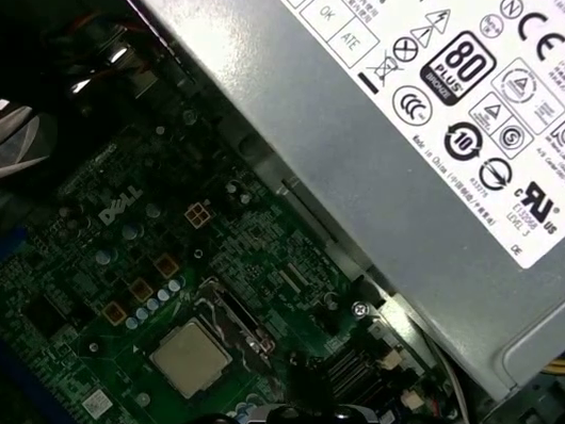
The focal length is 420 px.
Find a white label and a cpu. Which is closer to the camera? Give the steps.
White label: at (398, 109), depth ≈ 7.6 cm
Cpu: at (190, 357), depth ≈ 21.7 cm
Compare the depths: 7.6 < 21.7
Closer: white label
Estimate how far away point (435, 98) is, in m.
0.076
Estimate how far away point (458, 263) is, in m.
0.077
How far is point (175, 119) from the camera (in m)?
0.219
